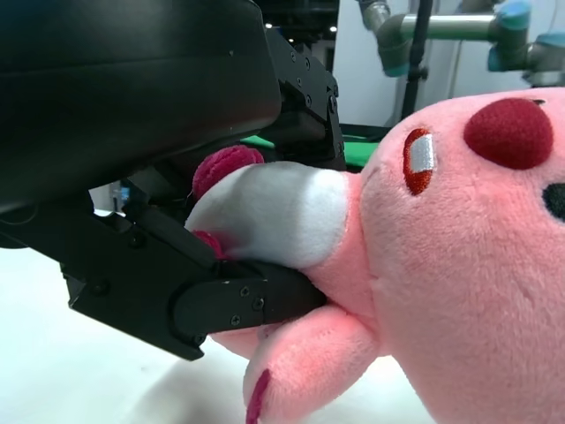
depth of the spot at pixel (238,296)
Answer in a sentence.
=> The camera is 96mm from the spot at pixel (238,296).
How much larger is the depth of the spot at pixel (108,398) than that of the spot at pixel (380,270)? Tell me briefly.
=> by 124mm
Find the depth of the doll at pixel (459,265). Tell me briefly.
=> Around 84mm.
Does the camera see the spot at pixel (259,359) at a greater distance than the spot at pixel (124,382)? (yes/no)
=> no
distance from camera to the spot at pixel (478,225)? Answer in a sentence.
=> It's about 82mm away.
what depth is the spot at pixel (66,186) at
Answer in a sentence.
=> It's roughly 63mm from the lens.
What is the direct line distance between the doll at pixel (459,265) and the spot at pixel (124,382)? Tell me briefly.
=> Best guess: 241mm.
Compute the norm of the vector from the spot at pixel (66,186) to the spot at pixel (478,225). Answer in a sentence.
=> I'd say 88mm.
